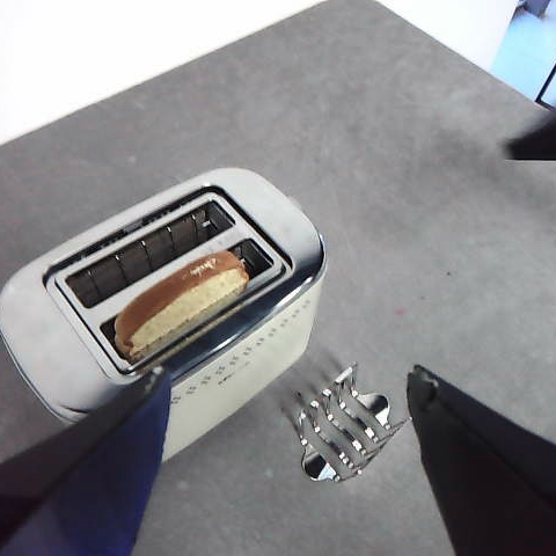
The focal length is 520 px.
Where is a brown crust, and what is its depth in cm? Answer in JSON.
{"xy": [202, 269], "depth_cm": 36.6}
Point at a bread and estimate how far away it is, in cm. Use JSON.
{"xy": [155, 319], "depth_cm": 35.6}
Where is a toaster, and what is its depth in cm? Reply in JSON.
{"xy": [59, 304], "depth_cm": 39.9}
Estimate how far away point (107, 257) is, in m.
0.432
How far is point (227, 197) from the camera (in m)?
0.475
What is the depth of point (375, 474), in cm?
52.3
